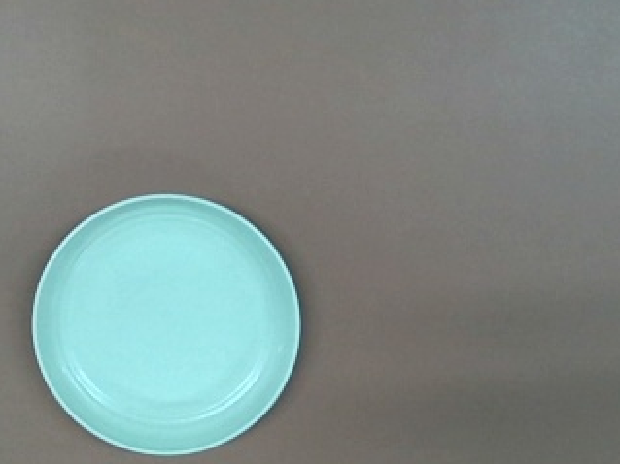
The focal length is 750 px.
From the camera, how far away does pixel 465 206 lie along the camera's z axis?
0.591 meters

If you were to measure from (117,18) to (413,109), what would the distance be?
0.229 meters

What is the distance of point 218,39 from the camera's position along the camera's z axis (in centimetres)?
55.4

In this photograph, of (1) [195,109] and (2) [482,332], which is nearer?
(1) [195,109]

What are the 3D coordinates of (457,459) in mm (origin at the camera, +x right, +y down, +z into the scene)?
(115, 180, 611)

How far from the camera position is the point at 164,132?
555 mm

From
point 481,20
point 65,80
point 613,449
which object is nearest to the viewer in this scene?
point 65,80

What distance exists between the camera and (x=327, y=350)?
0.588m

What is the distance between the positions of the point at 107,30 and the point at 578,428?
47.6cm

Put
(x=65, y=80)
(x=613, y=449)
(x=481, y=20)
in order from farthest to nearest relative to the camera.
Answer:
1. (x=613, y=449)
2. (x=481, y=20)
3. (x=65, y=80)

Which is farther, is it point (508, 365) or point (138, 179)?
point (508, 365)

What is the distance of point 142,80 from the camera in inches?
21.63

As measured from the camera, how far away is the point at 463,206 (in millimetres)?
591

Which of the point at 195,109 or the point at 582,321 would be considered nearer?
the point at 195,109

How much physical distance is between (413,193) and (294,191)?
8.9 cm

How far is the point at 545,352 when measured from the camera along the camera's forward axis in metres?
0.611

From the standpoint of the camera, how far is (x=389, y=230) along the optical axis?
1.919 feet

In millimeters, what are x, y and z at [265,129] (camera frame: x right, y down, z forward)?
(-35, -77, 565)

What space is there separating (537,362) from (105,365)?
0.335m

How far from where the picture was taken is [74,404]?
54.8cm

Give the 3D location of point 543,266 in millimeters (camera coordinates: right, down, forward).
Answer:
(175, 27, 603)

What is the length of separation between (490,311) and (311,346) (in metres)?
0.140

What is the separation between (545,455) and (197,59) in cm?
41.1
